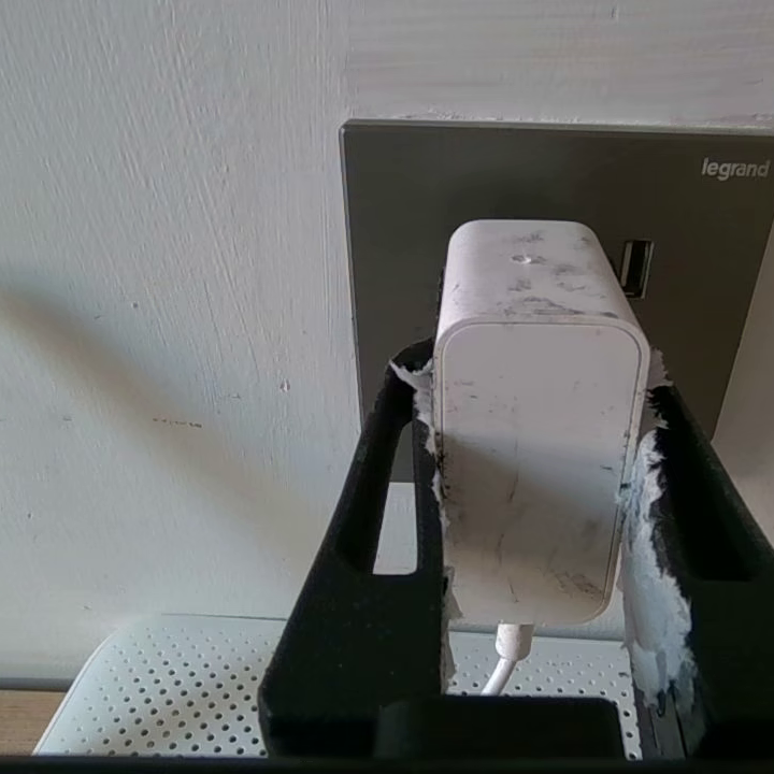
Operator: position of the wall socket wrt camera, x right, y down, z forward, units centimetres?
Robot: (4.4, -4.3, 14.5)
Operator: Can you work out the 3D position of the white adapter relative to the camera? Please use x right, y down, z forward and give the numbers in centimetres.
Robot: (1.1, -0.7, 9.6)
